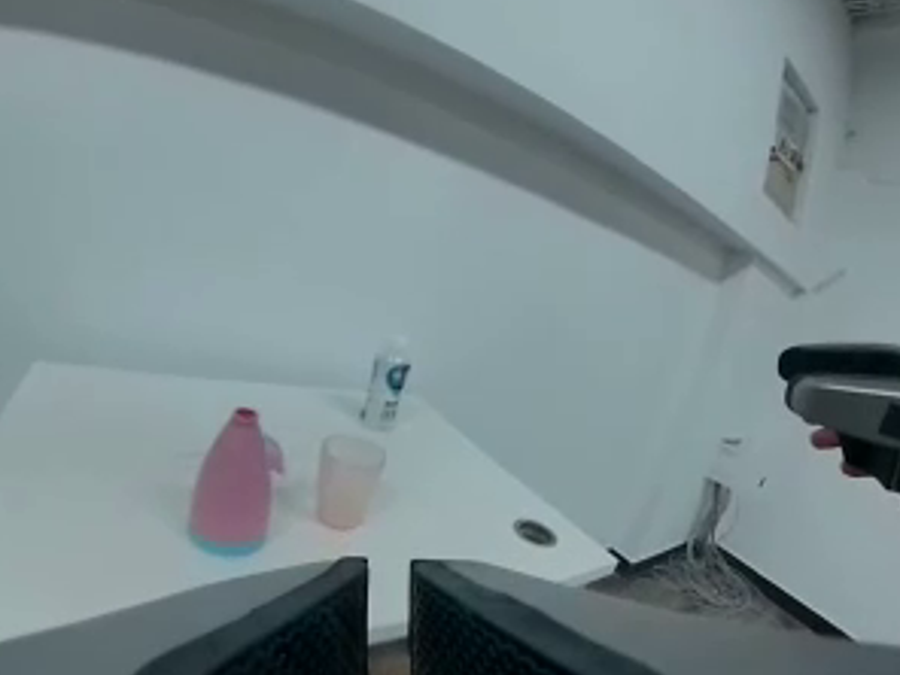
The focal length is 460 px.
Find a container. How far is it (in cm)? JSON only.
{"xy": [232, 484], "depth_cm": 42.8}
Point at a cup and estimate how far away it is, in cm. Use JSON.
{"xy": [348, 478], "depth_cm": 50.9}
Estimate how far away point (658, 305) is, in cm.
142.4
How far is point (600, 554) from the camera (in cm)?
60.5
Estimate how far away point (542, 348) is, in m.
1.25
